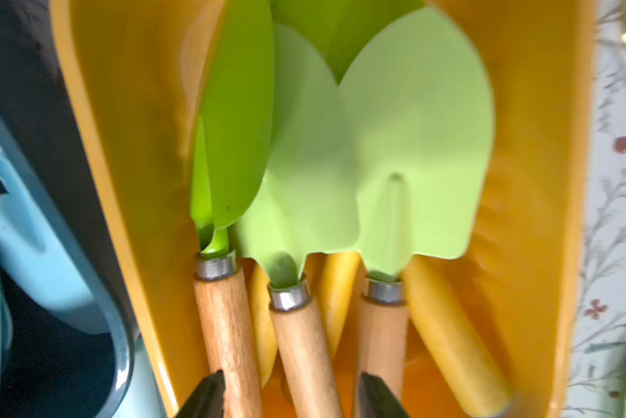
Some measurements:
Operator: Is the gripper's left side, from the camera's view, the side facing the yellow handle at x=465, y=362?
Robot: no
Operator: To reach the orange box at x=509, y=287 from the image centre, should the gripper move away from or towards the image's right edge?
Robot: towards
